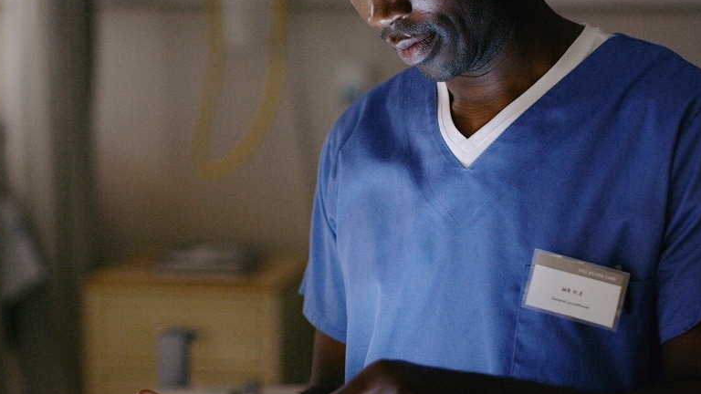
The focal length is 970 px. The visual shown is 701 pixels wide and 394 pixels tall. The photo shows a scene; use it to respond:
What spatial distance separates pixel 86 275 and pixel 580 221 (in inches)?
85.3

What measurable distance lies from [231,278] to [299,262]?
32cm

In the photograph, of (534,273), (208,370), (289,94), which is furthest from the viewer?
(289,94)

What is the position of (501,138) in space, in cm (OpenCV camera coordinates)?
(17, -7, 108)

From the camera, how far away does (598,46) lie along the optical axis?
1.09 metres

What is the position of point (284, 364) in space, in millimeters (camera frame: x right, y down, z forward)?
(-179, 452, 2619)

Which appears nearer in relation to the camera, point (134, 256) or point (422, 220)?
point (422, 220)

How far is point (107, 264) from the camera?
3138 mm

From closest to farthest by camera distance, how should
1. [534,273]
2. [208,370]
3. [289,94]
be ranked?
[534,273], [208,370], [289,94]

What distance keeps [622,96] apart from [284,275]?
1.74 m

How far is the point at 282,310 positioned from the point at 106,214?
861 millimetres

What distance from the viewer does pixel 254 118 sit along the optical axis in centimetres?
307

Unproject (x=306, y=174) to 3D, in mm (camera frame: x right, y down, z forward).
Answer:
(-141, -71, 3074)

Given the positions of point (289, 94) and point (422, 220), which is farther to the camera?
point (289, 94)

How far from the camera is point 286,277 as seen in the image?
8.76 ft

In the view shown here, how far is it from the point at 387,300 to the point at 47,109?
6.36 feet

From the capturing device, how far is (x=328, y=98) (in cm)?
303

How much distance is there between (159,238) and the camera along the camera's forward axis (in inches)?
124

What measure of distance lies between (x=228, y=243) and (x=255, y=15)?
28.7 inches

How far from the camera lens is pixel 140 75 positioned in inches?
122

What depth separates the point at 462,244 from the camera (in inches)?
41.7

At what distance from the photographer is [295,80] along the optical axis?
9.97 ft

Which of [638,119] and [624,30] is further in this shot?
[624,30]
